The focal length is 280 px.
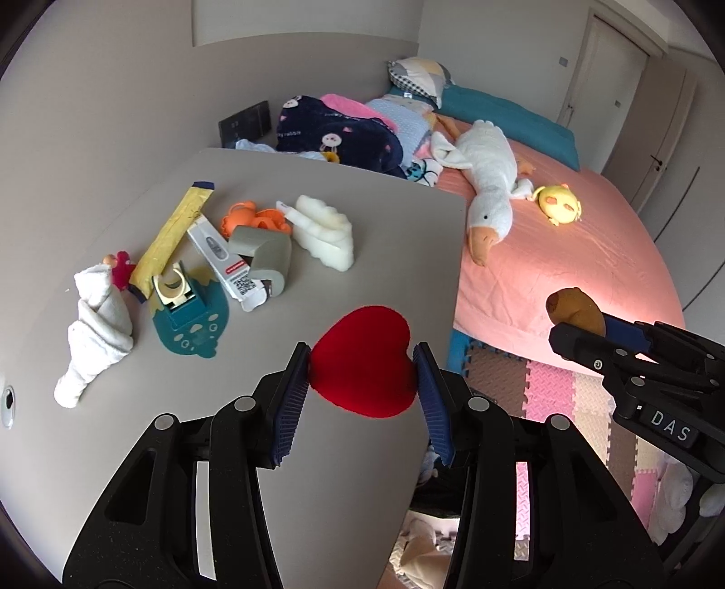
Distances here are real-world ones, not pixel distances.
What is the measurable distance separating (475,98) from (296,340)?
1.952 m

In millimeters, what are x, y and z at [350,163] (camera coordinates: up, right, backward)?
(263, -27, -548)

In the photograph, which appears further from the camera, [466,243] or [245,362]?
[466,243]

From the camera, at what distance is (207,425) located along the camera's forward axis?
2.78 inches

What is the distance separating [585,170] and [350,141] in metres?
2.052

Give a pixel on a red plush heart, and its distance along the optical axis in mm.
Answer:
(362, 363), 102 mm

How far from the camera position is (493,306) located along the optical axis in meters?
0.878

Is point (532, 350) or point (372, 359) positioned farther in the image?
point (532, 350)

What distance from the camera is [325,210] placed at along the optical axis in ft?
0.847

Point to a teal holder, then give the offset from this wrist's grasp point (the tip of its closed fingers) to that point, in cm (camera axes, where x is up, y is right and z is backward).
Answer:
(188,317), offset (0.8, -15.9, -8.7)

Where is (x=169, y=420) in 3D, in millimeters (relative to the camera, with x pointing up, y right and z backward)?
(-40, -58, -62)

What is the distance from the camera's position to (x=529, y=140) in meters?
1.433

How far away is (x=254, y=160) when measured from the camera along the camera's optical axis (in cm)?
40.9

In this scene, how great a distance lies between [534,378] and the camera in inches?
38.89

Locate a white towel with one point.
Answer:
(97, 331)

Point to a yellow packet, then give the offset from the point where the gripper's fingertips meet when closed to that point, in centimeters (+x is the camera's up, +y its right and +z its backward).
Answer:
[175, 230], offset (9.6, -20.0, -11.3)

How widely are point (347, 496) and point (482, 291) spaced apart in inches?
32.03

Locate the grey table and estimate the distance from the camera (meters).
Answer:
(384, 235), 0.312 meters

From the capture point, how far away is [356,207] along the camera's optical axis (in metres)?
0.341

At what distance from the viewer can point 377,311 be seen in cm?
11.5

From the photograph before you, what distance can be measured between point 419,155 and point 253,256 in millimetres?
844

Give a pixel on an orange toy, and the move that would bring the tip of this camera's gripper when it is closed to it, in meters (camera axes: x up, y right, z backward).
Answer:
(253, 217), offset (0.110, -0.118, -0.146)

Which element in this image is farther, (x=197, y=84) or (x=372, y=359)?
(x=197, y=84)
